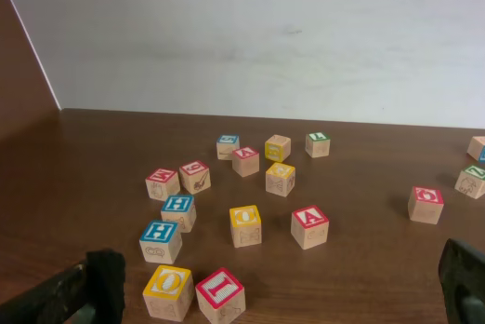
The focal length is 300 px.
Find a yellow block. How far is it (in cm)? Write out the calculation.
Pixel: (165, 285)
Edge pixels: (150, 279), (184, 285)
Size in pixels = √((184 - 150)² + (285 - 279)²) = 35 px
True size ≈ 3.0 cm
Distance from the camera = focal length · true size / size in pixels = 300 · 3.0 / 35 = 25.7 cm
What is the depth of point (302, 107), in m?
0.62
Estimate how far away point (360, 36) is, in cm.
53.6
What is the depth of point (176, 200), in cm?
34.3
